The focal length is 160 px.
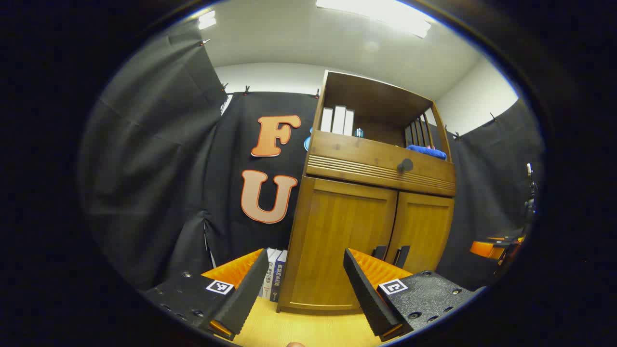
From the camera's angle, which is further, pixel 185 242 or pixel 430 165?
pixel 185 242

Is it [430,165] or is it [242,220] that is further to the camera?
[242,220]

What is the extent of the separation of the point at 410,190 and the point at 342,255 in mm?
296

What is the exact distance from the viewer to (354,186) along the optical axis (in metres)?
0.394

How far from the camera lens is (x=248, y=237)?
2.608 ft

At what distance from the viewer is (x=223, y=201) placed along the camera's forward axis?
2.640 ft

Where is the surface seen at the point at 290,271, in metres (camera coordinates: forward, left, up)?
(0.345, 0.045, -0.297)

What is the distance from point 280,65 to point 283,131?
68.84 inches

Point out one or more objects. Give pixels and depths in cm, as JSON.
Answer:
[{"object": "round dark knob", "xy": [405, 166], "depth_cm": 36.8}]

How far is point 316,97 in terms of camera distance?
948 millimetres

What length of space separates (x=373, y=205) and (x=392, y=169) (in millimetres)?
133

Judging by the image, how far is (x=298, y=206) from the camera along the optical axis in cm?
38.3

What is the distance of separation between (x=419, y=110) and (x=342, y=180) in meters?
0.719

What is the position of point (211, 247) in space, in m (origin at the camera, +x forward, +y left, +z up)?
(0.726, 0.595, -0.508)

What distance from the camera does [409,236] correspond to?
0.358 metres

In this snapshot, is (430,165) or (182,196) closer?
(430,165)

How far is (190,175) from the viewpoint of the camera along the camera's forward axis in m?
0.654

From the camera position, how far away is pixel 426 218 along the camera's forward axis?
1.204ft
